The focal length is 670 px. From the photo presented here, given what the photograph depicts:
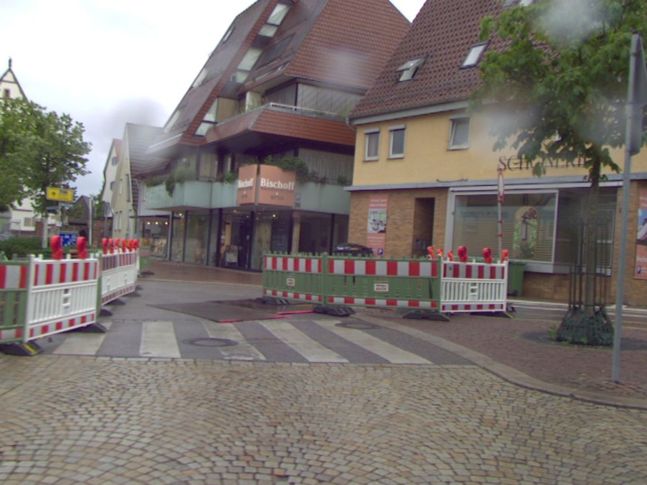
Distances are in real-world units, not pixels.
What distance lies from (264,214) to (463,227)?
13.4 meters

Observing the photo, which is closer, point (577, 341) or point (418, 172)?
point (577, 341)

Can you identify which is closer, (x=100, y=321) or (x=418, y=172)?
(x=100, y=321)

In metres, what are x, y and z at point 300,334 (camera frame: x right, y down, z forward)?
(-0.35, 1.30, 9.98)

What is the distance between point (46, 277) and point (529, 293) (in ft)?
56.6

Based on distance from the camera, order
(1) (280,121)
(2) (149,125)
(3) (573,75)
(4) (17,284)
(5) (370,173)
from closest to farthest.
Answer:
(4) (17,284) → (3) (573,75) → (5) (370,173) → (1) (280,121) → (2) (149,125)

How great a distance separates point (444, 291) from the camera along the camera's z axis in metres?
12.9

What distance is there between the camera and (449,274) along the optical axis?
42.2 ft

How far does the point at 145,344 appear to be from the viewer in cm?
846

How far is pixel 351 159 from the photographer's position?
3245cm

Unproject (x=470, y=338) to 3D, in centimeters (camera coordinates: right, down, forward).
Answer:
(208, 133, 1010)

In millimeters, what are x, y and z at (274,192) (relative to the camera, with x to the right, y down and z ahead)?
(-2124, -2076, 28893)

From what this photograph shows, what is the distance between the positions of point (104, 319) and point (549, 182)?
1494cm

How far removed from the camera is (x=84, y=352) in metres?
7.47

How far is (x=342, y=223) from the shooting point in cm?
3333

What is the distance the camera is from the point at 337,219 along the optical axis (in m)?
35.4

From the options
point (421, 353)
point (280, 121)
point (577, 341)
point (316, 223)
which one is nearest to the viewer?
point (421, 353)

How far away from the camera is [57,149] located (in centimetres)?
2885

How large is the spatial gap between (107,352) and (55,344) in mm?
929

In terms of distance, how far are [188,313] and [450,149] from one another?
1450 centimetres

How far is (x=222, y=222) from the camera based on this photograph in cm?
3597

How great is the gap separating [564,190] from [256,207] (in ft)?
48.6

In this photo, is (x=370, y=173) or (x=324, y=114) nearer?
(x=370, y=173)
